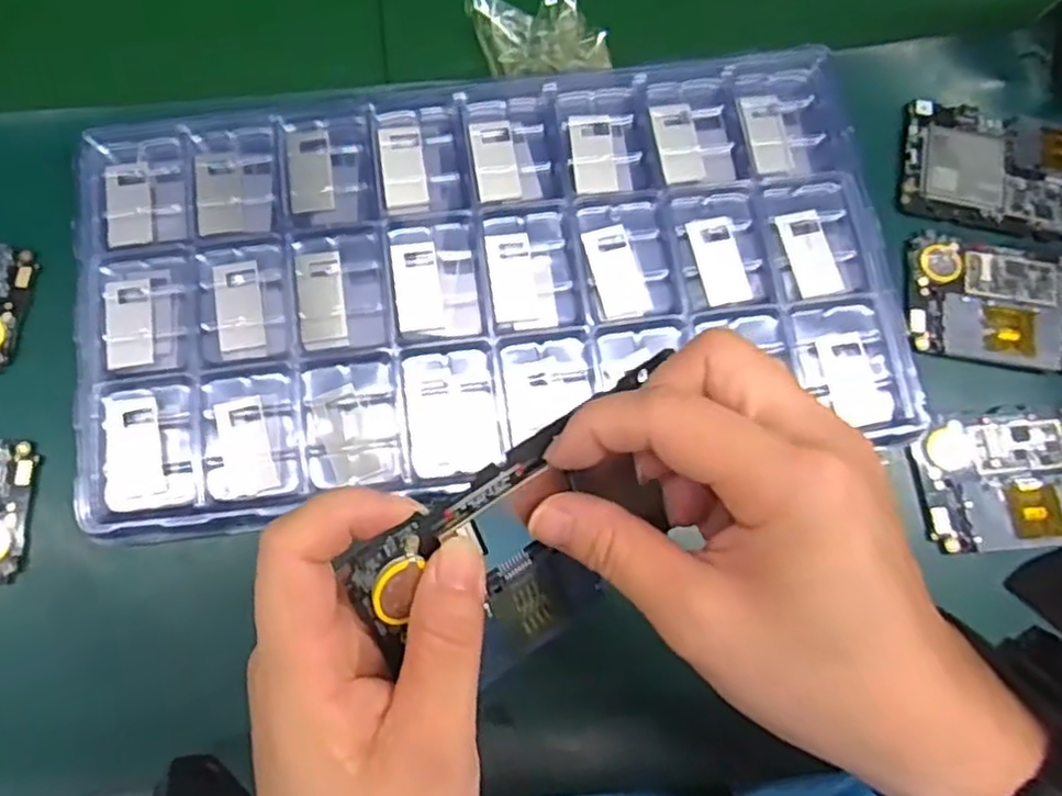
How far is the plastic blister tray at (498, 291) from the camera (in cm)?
36.8
